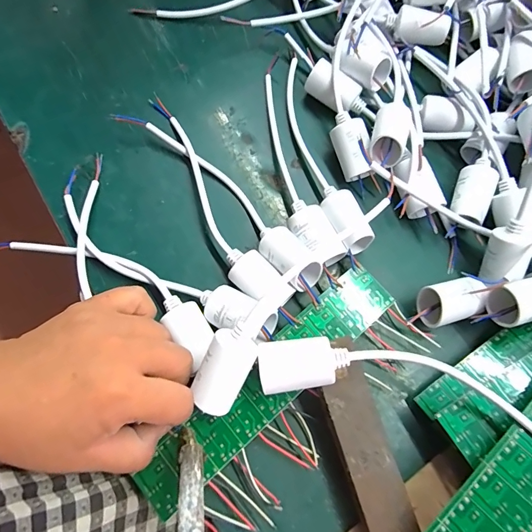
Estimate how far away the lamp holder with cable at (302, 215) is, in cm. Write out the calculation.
Endpoints: (265, 74), (344, 256)
Real span ≈ 15.9 cm
Span in pixels = √((344 - 265)² + (256 - 74)²) = 198 px
Focal length ≈ 390 px
Depth = focal length × real span / span in pixels = 390 × 15.9 / 198 = 31.3 cm
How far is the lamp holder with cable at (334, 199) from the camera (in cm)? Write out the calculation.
Endpoints: (286, 82), (361, 252)
Real span ≈ 15.0 cm
Span in pixels = √((361 - 286)² + (252 - 82)²) = 186 px
Depth = focal length × real span / span in pixels = 390 × 15.0 / 186 = 31.5 cm
